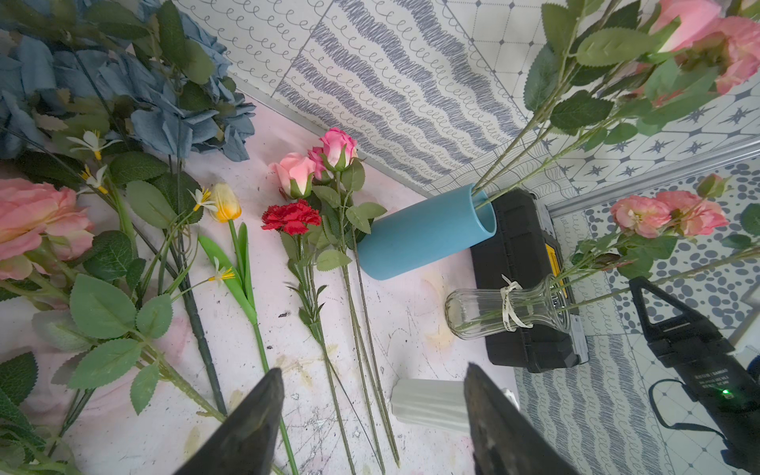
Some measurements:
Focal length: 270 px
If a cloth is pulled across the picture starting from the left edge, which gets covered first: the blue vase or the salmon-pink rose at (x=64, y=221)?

the salmon-pink rose

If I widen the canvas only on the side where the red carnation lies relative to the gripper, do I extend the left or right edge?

left

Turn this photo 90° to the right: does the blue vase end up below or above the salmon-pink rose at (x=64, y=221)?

below

